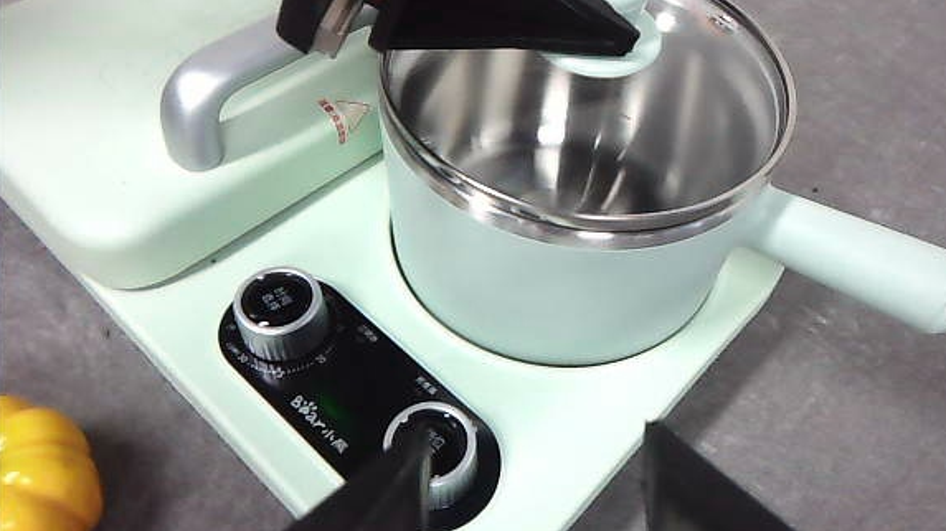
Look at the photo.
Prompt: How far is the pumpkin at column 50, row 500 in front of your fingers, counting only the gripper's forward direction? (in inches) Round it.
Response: around 5 inches

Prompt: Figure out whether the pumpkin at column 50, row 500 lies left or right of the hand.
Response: left

